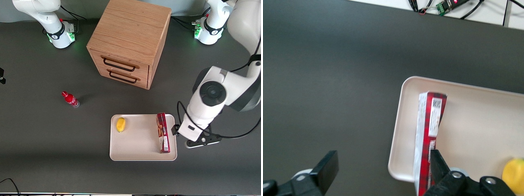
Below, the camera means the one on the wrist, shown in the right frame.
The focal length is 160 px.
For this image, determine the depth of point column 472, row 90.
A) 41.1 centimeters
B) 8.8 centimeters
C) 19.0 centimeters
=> A) 41.1 centimeters
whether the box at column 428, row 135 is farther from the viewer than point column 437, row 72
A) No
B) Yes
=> A) No
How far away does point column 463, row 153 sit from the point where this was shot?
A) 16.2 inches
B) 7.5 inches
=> A) 16.2 inches
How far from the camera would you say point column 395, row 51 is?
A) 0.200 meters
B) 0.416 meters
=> B) 0.416 meters
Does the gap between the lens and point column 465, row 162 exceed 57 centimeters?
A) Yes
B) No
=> B) No
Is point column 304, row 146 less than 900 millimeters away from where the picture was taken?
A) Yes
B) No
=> A) Yes
